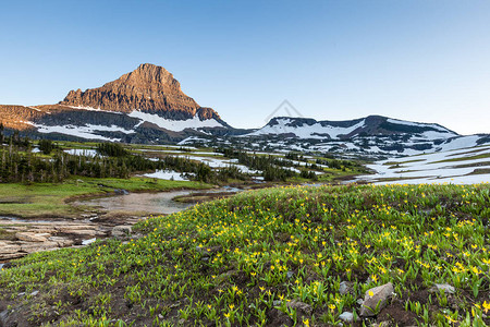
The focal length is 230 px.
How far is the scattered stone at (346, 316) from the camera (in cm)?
425.8
